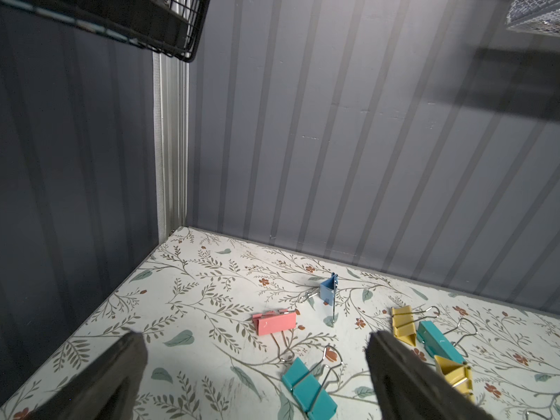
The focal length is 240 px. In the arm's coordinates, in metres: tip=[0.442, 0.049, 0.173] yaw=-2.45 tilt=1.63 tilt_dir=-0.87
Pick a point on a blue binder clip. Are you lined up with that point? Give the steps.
Blue binder clip: pixel (315, 401)
Going straight down, the gripper lands: below the picture
Error right in the picture ≈ 0.074 m
Error up in the picture ≈ 0.069 m
Picture right, in the arm's axes = (cos(yaw), sin(yaw)) = (cos(-2.45), sin(-2.45)) = (-0.770, -0.638)
Picture up, in the arm's axes = (-sin(yaw), cos(yaw)) = (0.638, -0.770)
Move = error right × picture right + error up × picture up = 0.074 × (-0.770, -0.638) + 0.069 × (0.638, -0.770) = (-0.013, -0.100) m
Target = tip + move = (0.442, 0.049) + (-0.013, -0.100) = (0.429, -0.051) m
Length of the move = √((-0.013)² + (-0.100)²) = 0.101 m
Lined up (within 0.02 m)? 0.101 ≥ 0.02, so no
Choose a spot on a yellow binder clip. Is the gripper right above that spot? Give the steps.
Yellow binder clip: pixel (404, 321)
Going straight down, the gripper lands: below the picture
Error right in the picture ≈ 0.220 m
Error up in the picture ≈ 0.168 m
Picture right, in the arm's axes = (cos(yaw), sin(yaw)) = (cos(-2.45), sin(-2.45)) = (-0.770, -0.638)
Picture up, in the arm's axes = (-sin(yaw), cos(yaw)) = (0.638, -0.770)
Move = error right × picture right + error up × picture up = 0.220 × (-0.770, -0.638) + 0.168 × (0.638, -0.770) = (-0.062, -0.270) m
Target = tip + move = (0.442, 0.049) + (-0.062, -0.270) = (0.380, -0.221) m
Length of the move = √((-0.062)² + (-0.270)²) = 0.277 m
Lined up (within 0.02 m)? 0.277 ≥ 0.02, so no
